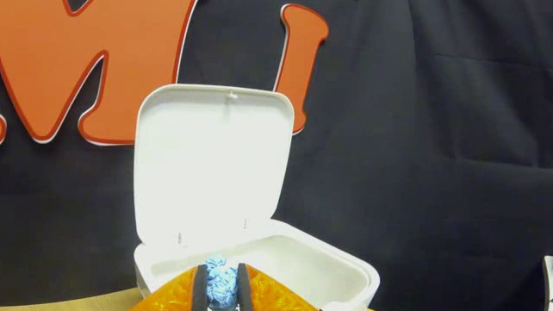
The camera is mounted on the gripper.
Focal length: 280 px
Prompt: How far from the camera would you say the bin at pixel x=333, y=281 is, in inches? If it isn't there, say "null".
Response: 12.4

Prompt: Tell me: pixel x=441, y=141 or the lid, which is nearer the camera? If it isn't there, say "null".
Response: lid

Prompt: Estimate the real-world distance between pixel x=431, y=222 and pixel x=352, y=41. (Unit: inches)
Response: 24.9

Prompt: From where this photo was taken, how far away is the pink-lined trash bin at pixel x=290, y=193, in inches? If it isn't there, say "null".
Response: null

